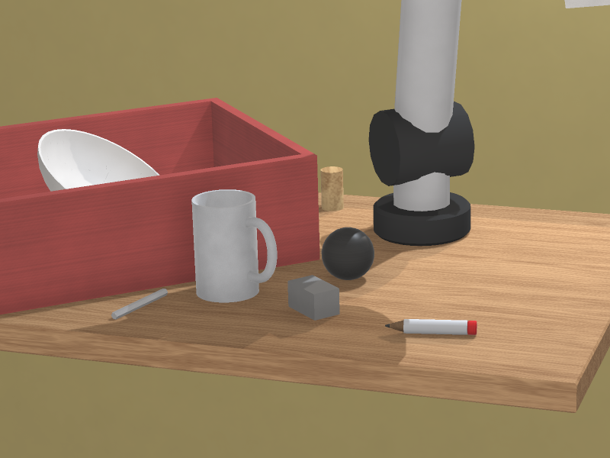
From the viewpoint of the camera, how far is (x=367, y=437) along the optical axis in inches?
106.61

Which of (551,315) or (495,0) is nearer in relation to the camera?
(551,315)

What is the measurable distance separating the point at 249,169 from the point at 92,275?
0.20 meters

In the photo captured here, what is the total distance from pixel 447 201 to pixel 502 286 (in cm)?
18.8

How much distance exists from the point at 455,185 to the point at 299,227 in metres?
0.55

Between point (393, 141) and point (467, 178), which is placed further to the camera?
point (467, 178)

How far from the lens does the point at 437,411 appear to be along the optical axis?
2.66m

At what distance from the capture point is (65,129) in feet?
7.07

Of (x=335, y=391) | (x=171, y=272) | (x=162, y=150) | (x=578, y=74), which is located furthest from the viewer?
(x=335, y=391)

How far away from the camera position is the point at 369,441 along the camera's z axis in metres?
2.71

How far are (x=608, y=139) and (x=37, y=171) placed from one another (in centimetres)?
76.0

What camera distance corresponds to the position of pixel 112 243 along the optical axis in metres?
1.95

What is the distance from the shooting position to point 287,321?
74.05 inches

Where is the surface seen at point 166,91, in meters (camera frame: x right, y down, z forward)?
(-0.197, -0.195, 2.646)

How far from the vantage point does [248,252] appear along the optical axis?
193.4 cm

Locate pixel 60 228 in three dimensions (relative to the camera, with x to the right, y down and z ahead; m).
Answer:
(-0.253, 0.000, 1.926)

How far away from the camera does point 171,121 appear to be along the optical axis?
88.86 inches
